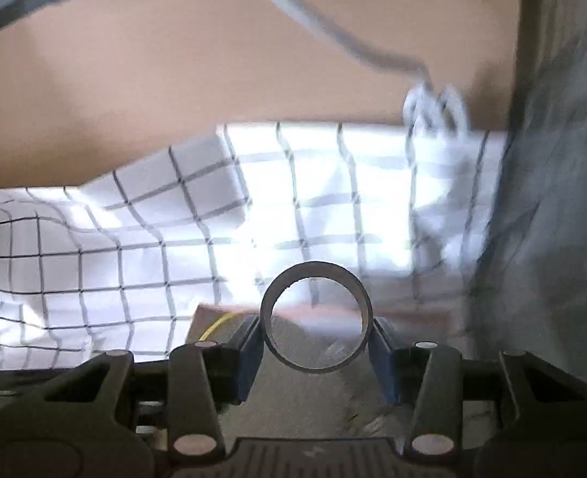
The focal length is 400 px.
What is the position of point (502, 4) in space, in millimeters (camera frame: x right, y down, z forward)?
(131, -149, 198)

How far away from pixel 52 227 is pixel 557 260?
40.4 centimetres

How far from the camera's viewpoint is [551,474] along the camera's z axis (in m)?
0.044

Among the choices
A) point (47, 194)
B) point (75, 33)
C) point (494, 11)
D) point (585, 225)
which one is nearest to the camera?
point (585, 225)

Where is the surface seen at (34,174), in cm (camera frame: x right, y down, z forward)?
(-24.4, -5.9, 31.9)

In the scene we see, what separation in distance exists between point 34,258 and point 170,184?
18.6 centimetres

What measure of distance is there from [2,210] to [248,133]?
0.906 ft

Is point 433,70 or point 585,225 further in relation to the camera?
point 433,70

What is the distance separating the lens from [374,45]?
229 millimetres

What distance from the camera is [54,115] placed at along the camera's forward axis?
281 mm

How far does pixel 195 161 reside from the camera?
29.8 centimetres

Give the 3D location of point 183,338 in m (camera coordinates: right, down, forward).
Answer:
(-0.102, 0.091, 0.355)

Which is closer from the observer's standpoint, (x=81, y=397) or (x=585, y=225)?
(x=81, y=397)

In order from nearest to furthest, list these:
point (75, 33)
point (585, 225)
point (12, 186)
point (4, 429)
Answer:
point (4, 429), point (585, 225), point (75, 33), point (12, 186)

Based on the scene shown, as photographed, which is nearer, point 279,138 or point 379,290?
point 279,138

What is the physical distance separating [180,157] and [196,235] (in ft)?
0.251

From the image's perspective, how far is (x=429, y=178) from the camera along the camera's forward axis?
0.246 meters

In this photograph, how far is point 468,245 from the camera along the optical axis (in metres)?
0.291

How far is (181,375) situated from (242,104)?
0.227 meters

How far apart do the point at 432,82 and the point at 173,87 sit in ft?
0.586

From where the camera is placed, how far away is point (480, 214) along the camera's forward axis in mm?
261

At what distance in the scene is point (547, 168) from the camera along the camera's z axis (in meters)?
0.170

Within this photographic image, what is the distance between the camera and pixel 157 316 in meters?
0.362
